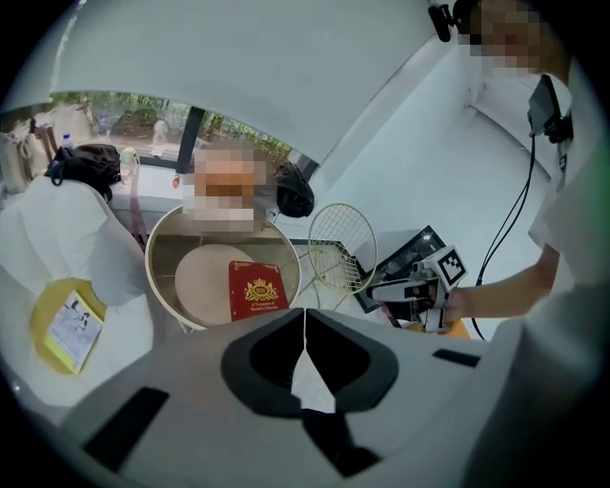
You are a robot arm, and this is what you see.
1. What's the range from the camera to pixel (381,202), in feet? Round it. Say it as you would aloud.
five feet
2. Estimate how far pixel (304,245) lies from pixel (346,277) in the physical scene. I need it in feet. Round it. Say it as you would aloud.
two feet
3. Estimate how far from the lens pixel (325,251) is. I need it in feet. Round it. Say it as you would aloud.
five feet
